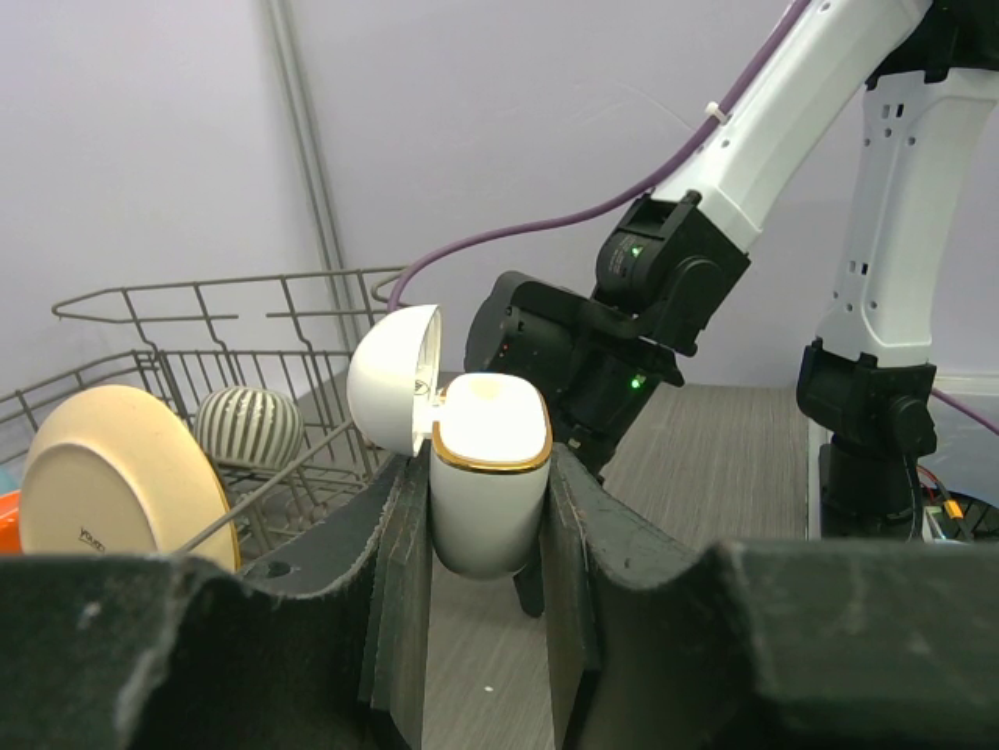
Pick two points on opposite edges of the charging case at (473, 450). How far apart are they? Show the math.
Physical size ≈ 5.5 cm
Opposite edges: (390, 316), (532, 544)
Size in the image = √((532 − 390)² + (544 − 316)²) = 269 px
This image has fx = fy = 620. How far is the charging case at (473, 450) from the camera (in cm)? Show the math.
Depth = focal length × physical size / size in the image = 620 × 5.5 / 269 = 12.7 cm
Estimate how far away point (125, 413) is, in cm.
36.2
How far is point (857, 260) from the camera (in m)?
0.430
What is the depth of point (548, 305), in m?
0.349
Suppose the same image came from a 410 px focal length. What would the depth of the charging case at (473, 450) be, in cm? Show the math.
Depth = focal length × physical size / size in the image = 410 × 5.5 / 269 = 8.4 cm
